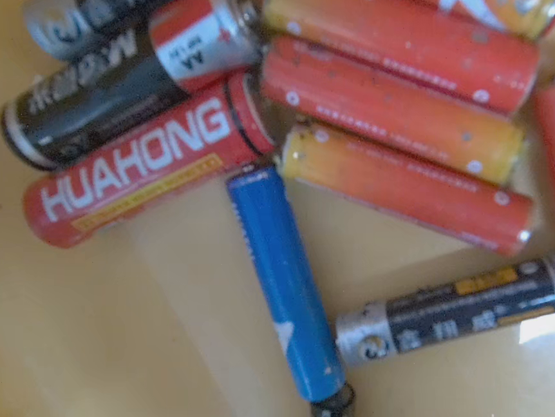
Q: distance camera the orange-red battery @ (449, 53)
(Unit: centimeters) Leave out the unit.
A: 6.4
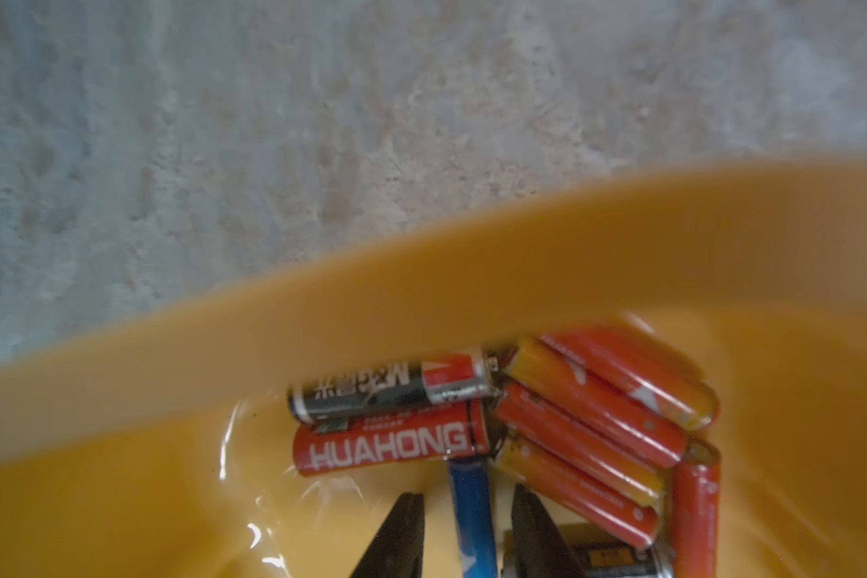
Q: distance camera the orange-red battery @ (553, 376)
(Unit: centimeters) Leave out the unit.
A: 7.2
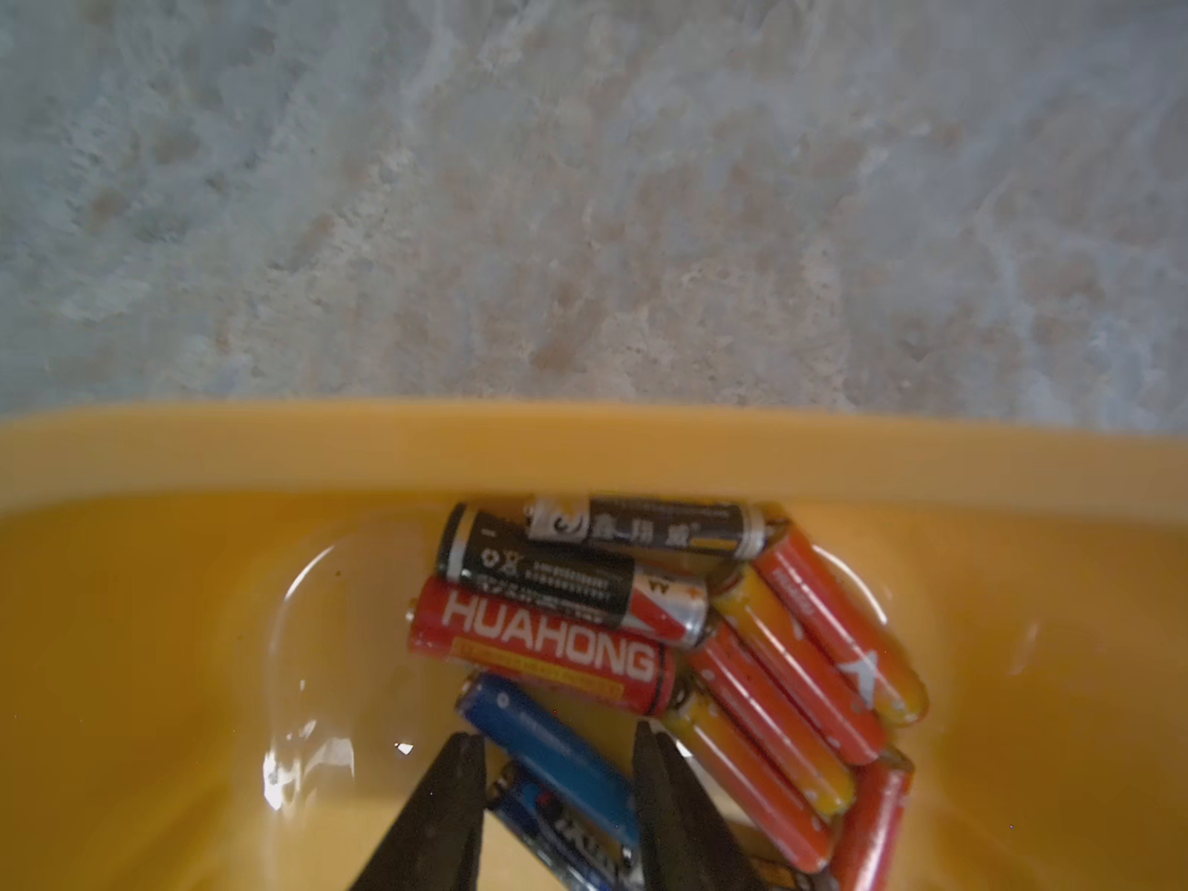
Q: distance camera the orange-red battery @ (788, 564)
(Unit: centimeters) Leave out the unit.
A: 8.8
